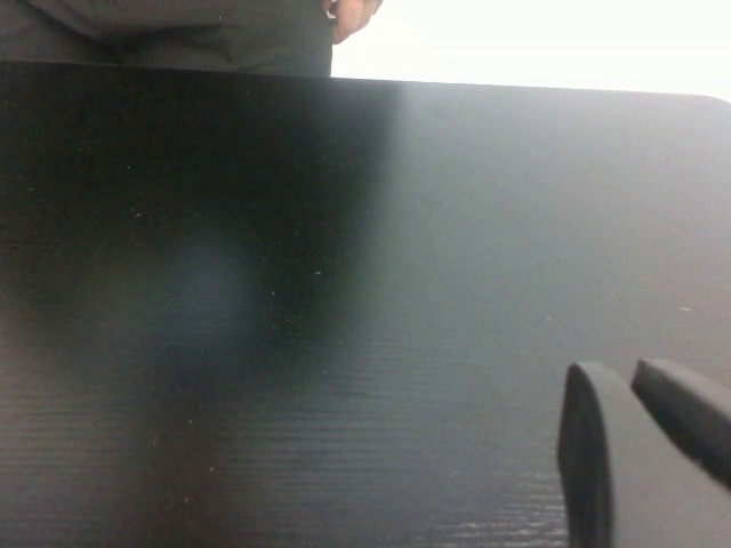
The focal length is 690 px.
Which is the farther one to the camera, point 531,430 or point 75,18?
point 75,18

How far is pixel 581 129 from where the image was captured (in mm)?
573

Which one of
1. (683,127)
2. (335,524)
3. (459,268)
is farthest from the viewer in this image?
(683,127)

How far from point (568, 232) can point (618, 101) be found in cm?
23.2

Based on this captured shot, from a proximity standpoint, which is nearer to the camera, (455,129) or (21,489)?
(21,489)

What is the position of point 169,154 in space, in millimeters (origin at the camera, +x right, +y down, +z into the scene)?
(-136, -95, 490)

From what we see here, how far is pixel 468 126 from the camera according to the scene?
56.2 centimetres

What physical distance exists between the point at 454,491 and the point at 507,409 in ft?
0.184

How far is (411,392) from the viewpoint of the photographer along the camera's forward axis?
33.6 cm

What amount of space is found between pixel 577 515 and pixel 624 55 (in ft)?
2.396

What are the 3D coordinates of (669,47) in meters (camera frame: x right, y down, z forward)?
(0.323, -0.255, 0.737)

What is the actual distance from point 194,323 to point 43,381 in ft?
0.246

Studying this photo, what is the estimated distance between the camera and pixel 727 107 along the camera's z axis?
2.063 feet

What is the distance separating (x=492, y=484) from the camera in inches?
11.76

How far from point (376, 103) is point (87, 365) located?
0.346 metres

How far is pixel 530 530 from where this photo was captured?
284mm

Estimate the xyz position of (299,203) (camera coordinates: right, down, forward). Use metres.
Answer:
(-0.042, -0.056, 0.454)

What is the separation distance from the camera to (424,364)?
350 mm

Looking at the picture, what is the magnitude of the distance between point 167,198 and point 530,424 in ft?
0.874

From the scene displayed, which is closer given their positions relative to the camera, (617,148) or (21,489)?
(21,489)

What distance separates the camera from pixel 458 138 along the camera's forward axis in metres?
0.543

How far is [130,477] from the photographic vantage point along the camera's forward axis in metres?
0.288

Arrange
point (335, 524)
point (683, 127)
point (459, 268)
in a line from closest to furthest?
point (335, 524) < point (459, 268) < point (683, 127)
